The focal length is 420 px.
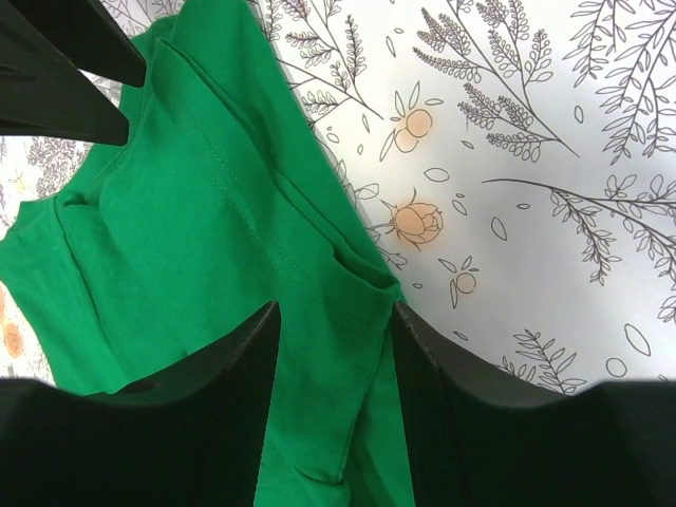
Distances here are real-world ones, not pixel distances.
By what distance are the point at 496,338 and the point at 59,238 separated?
0.857ft

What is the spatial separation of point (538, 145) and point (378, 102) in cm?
6.3

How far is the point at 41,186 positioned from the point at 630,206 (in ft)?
1.12

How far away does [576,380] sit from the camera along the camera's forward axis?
0.464 ft

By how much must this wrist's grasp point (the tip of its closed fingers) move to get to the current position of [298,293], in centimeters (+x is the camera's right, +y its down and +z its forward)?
(-1.6, -0.4, 2.9)

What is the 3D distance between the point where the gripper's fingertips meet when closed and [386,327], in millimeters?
25

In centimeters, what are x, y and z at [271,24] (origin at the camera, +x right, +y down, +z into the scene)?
(-3.0, -10.6, 18.8)

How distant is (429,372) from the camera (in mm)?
89

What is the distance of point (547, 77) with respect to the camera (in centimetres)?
13.8

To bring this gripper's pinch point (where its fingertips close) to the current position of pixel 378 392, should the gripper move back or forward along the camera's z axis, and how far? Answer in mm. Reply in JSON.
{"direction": "forward", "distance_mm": 19}

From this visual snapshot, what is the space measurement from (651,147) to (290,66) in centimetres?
14.1

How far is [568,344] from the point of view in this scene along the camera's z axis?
14.2 cm

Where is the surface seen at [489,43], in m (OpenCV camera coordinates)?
(0.054, -0.076, 0.146)

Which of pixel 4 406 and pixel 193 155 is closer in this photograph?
pixel 4 406

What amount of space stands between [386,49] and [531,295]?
0.11 metres

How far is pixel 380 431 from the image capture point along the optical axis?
0.17 meters

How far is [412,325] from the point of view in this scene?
11.7 cm

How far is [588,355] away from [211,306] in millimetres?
144

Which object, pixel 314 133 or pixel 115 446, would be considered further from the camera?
pixel 314 133

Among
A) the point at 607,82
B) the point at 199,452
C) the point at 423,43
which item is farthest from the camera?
the point at 423,43

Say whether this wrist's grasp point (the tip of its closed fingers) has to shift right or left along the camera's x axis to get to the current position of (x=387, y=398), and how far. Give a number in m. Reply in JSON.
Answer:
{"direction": "right", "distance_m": 0.021}

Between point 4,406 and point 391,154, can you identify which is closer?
point 4,406

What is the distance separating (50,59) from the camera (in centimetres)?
13.3

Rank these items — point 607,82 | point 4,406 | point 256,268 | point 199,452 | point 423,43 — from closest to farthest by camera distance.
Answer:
point 4,406 → point 199,452 → point 607,82 → point 423,43 → point 256,268

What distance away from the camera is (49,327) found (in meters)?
0.28

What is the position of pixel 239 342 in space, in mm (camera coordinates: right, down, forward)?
(-24, 21, 102)

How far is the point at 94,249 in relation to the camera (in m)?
0.23
